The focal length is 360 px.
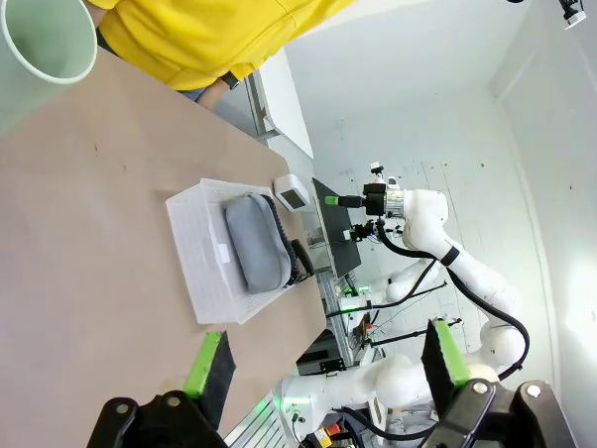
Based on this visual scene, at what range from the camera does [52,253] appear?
0.301 metres

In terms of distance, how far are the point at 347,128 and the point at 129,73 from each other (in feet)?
11.035

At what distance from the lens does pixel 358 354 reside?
2.190 meters

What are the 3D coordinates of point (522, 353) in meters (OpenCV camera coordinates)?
(0.578, 0.334, 0.762)

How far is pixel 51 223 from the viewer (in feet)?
1.011

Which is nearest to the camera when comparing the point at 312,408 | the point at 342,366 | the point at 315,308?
the point at 312,408

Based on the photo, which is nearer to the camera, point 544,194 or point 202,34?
point 202,34

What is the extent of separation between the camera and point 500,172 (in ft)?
10.307

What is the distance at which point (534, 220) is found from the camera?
2.983 metres

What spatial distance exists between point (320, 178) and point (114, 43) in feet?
10.685

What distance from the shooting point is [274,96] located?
4.545ft

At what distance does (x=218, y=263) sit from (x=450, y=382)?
427 mm

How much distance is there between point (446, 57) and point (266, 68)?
2031 millimetres

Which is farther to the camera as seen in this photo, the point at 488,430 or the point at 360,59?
the point at 360,59

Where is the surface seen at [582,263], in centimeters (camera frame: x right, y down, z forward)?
(234.2, 32.0, 229.3)

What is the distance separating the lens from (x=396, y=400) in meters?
0.877

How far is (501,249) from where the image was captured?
122.45 inches

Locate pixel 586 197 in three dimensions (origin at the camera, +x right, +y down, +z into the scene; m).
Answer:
(2.202, -0.204, 2.116)

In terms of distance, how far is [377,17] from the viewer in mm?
2104

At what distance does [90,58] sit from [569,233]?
331.5cm

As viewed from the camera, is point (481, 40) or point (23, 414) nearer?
point (23, 414)

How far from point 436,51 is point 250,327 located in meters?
2.746

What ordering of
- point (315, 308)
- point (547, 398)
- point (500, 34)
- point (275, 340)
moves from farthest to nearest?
point (500, 34), point (315, 308), point (275, 340), point (547, 398)
